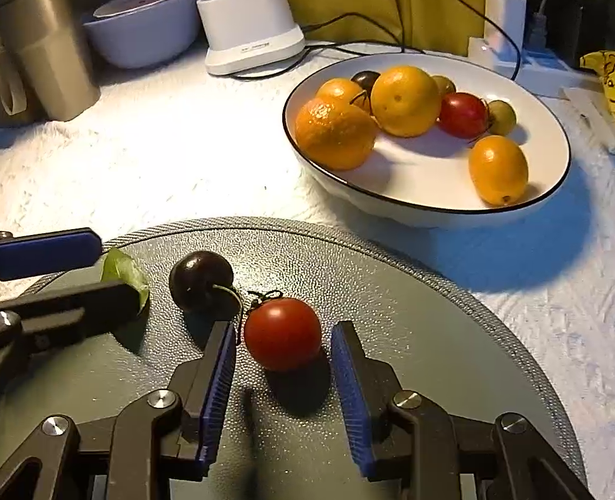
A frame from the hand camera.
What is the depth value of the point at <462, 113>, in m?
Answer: 0.195 metres
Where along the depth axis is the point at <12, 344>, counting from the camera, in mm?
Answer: 75 millimetres
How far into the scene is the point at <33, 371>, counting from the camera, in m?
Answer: 0.136 metres
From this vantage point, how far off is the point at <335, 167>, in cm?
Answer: 18.4 centimetres
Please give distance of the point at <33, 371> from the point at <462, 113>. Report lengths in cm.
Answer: 27.9 centimetres
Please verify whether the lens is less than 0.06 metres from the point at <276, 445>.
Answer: No
